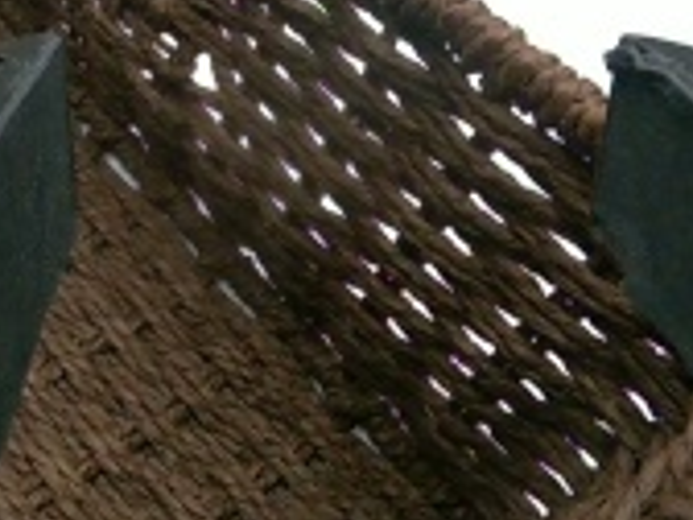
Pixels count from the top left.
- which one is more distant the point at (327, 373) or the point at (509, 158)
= point at (327, 373)
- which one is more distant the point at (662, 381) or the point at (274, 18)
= point at (274, 18)
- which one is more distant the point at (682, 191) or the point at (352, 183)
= point at (352, 183)
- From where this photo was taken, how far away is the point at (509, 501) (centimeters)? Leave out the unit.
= 20.0
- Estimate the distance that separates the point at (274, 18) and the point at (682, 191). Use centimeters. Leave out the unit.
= 11.1
